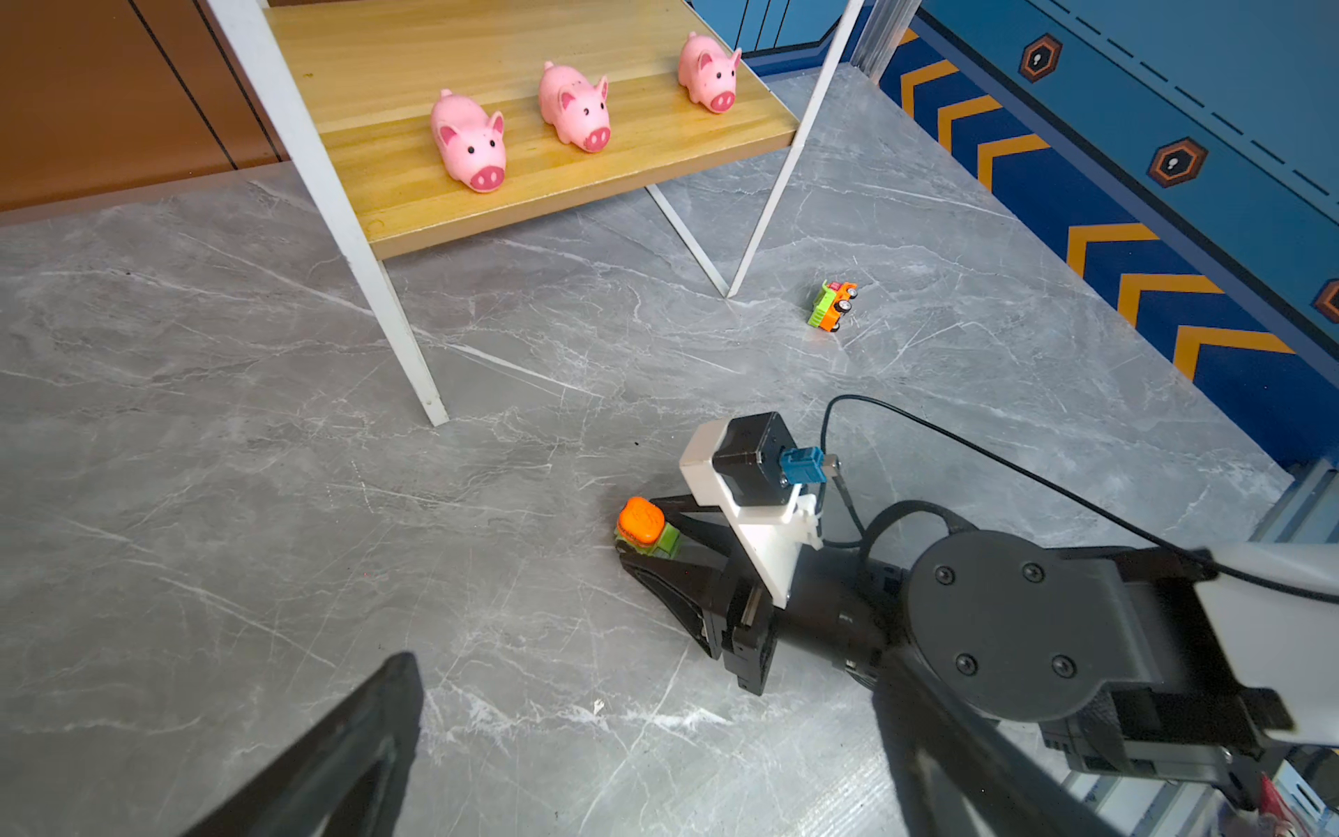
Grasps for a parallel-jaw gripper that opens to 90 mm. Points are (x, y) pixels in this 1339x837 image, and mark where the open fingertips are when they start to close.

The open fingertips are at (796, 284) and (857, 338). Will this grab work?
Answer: Yes

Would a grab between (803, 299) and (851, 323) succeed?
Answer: Yes

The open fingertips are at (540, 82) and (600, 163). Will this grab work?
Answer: Yes

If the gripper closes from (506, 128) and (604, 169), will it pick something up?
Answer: No

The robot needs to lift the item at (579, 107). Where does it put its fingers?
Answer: [[526, 105], [621, 143]]

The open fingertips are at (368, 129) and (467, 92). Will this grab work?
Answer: No

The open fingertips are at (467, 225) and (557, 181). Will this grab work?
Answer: No

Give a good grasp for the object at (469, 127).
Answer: [[423, 176], [507, 138]]

